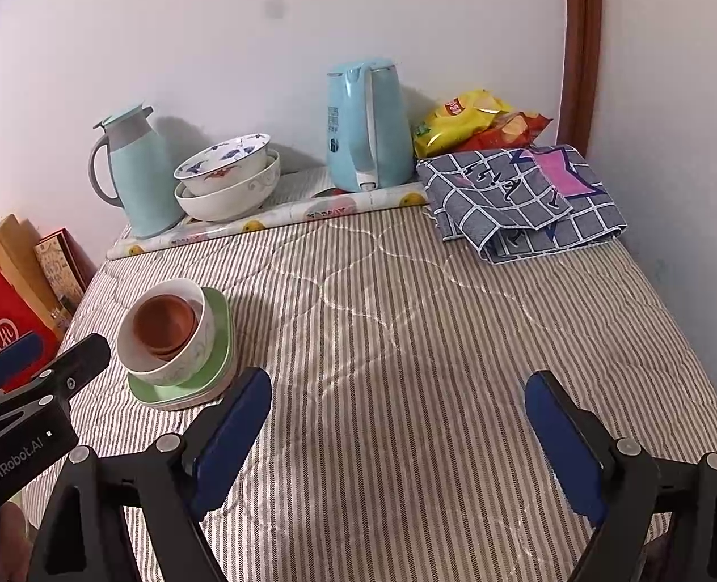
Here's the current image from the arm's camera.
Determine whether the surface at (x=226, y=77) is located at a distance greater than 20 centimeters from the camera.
yes

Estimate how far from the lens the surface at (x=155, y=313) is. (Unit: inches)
Estimated at 13.5 inches.

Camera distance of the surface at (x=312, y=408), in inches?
The camera is 12.4 inches from the surface at (x=312, y=408).

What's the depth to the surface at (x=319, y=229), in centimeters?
About 50.8 centimeters from the camera.

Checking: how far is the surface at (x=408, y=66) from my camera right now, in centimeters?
Estimated at 52.9 centimeters.

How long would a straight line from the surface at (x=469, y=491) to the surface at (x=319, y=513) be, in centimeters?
Roughly 12.4 centimeters in a straight line.

